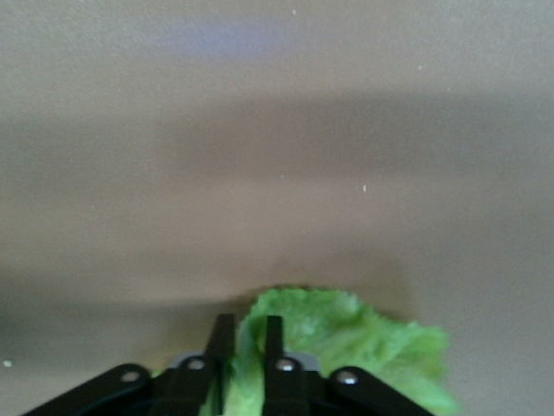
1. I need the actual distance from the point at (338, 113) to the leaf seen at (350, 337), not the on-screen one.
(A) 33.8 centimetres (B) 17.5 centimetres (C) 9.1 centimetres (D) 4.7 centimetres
C
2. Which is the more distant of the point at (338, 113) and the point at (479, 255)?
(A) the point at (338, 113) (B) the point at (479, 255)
B
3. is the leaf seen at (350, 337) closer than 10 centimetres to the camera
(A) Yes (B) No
B
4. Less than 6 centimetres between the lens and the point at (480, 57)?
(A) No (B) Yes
A
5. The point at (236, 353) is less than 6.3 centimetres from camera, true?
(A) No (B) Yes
A
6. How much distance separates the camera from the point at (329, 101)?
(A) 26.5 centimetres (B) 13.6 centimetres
B
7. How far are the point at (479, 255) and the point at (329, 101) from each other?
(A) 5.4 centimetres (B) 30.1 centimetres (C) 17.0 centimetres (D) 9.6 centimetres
D
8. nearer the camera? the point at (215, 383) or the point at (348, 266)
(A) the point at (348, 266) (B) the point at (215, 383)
B
